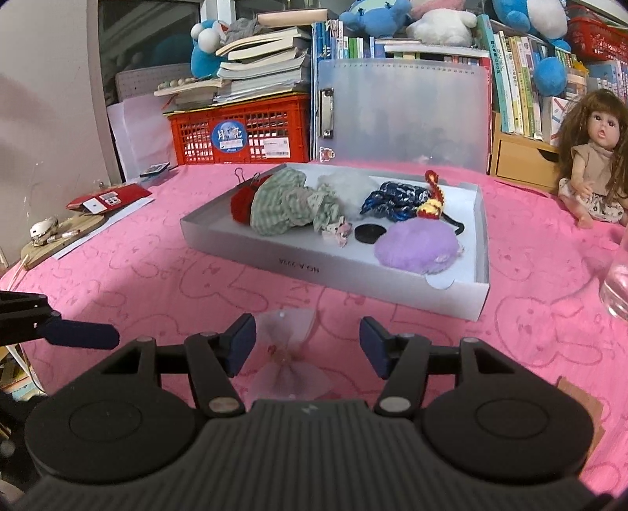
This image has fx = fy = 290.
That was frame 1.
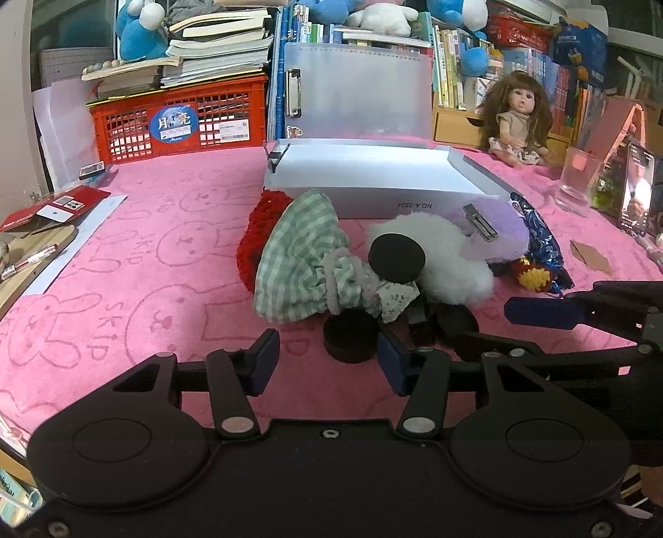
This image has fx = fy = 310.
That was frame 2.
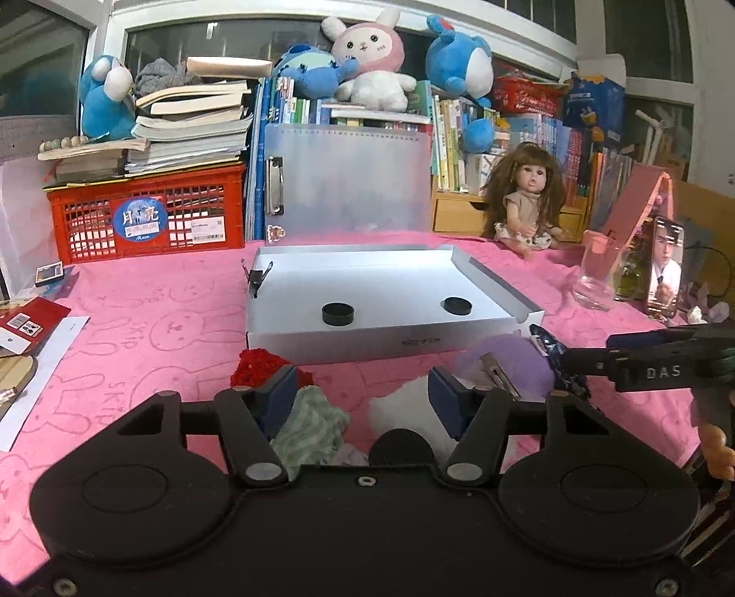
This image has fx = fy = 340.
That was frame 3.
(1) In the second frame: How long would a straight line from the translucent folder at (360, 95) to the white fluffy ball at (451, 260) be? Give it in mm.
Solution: approximately 517 mm
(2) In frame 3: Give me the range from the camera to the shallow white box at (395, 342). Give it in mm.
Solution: approximately 298 mm
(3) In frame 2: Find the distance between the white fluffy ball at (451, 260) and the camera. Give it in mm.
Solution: approximately 186 mm
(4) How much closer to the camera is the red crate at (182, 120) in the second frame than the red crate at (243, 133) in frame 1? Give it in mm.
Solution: 82 mm
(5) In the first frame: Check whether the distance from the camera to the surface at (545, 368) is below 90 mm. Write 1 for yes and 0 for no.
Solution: 0
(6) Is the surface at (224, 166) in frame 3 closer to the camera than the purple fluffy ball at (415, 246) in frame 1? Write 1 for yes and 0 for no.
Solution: 0
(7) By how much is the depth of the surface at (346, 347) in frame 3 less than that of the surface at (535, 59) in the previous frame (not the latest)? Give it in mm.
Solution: 289 mm
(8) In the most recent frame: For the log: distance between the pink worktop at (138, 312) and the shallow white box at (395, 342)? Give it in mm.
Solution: approximately 294 mm
